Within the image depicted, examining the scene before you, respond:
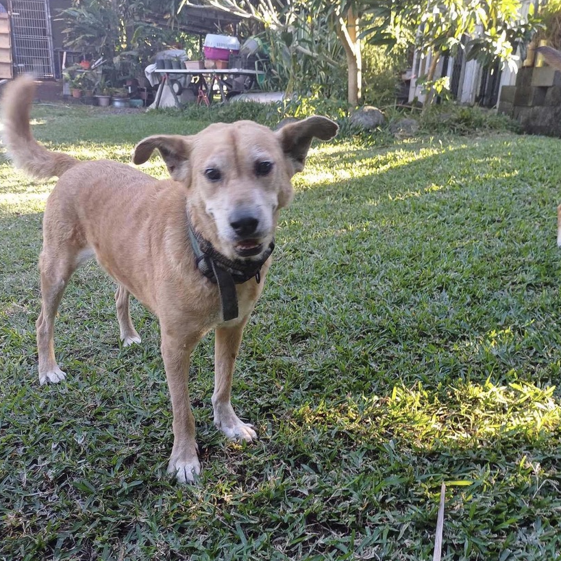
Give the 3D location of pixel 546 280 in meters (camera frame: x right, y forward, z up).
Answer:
(2.03, 3.66, 0.00)

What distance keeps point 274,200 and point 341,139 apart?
748 cm

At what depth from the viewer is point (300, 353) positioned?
3.18 metres

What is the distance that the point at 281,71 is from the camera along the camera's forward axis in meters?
13.1

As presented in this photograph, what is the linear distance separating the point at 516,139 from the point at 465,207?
3.87 m

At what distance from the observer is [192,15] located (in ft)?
59.9

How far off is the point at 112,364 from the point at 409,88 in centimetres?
1322

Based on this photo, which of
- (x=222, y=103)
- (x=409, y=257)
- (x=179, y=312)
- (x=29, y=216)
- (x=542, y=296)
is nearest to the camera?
(x=179, y=312)

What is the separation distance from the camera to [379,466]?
2.30 meters

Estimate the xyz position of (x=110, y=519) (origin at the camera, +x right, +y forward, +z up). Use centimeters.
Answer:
(-74, 208, -105)

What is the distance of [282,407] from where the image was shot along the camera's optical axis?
9.06 feet

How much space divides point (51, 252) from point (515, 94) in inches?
380

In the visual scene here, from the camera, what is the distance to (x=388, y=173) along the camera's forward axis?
669 centimetres

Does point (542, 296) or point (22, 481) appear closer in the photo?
point (22, 481)

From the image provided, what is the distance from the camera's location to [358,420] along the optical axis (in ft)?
8.45

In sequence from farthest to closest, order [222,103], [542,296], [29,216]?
[222,103]
[29,216]
[542,296]

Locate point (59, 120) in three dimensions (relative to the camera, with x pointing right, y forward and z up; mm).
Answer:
(-6156, 12999, 4440)

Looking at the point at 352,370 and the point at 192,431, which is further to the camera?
the point at 352,370

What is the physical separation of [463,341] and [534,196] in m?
3.01

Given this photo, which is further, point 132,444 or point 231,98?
point 231,98

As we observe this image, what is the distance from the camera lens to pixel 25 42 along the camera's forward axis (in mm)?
20024

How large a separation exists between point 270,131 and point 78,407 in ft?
6.32

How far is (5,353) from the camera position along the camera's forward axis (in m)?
3.27
